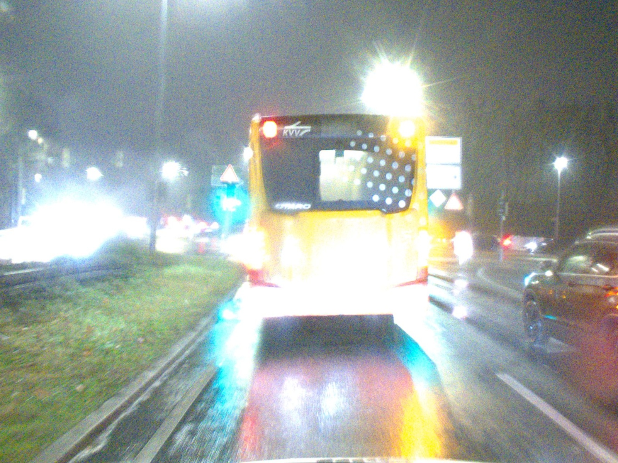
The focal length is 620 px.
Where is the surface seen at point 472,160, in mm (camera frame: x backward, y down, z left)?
(-30437, -3347, -8078)

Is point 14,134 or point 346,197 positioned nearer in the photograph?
point 346,197

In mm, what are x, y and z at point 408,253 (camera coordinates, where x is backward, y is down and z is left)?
(-8131, 279, -1309)

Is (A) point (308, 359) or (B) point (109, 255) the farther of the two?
(B) point (109, 255)

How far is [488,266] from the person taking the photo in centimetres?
2503

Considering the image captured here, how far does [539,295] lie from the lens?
8.58 metres

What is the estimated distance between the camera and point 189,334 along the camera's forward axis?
344 inches

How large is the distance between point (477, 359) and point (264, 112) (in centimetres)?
402

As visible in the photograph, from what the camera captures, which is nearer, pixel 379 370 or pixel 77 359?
pixel 77 359

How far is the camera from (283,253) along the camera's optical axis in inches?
318

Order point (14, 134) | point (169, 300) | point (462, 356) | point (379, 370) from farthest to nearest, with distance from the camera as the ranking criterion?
point (14, 134) > point (169, 300) > point (379, 370) > point (462, 356)

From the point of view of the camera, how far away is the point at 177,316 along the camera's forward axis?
10247 millimetres

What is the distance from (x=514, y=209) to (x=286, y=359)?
26.0 m

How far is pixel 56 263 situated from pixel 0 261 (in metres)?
1.65

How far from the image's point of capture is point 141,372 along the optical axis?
639cm

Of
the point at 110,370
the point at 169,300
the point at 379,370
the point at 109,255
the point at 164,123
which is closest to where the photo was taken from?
the point at 110,370

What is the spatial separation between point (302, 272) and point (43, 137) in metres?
48.5

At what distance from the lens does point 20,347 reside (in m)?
6.76

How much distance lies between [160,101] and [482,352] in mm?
13160

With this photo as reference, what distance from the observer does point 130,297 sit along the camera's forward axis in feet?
37.7

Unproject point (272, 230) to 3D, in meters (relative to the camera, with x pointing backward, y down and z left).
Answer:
(-8.08, -0.01, 0.47)

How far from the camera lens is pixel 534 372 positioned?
6701mm

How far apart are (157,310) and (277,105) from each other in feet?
13.7
